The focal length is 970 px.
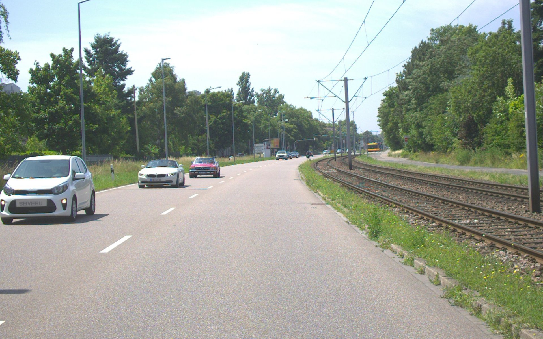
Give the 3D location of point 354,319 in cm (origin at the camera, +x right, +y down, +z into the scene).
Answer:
(76, 136, 867)

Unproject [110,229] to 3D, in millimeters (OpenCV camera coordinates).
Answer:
(-3017, 1190, 18383)

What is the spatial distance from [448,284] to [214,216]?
36.7ft

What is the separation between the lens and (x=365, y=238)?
16.5m

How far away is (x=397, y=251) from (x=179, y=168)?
2969 centimetres

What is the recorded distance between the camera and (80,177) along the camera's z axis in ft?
72.7

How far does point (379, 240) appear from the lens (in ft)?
52.2

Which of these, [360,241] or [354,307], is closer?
[354,307]

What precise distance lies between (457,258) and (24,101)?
3954 centimetres

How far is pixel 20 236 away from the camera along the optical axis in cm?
1727

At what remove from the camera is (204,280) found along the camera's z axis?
11166mm

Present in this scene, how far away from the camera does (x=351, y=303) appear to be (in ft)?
31.4

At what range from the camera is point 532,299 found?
8.71 meters

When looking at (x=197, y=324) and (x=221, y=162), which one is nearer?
(x=197, y=324)

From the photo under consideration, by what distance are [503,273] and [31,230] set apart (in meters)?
10.1

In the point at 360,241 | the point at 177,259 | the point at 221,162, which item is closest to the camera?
the point at 177,259

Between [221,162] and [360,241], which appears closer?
[360,241]

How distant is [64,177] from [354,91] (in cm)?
5727

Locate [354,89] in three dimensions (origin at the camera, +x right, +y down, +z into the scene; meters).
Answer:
(6.84, -6.15, 77.93)

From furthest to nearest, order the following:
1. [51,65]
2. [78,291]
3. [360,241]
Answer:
[51,65], [360,241], [78,291]

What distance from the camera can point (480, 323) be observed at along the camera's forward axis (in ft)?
27.6

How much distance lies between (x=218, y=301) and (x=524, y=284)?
10.2 ft

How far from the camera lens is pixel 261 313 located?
893cm
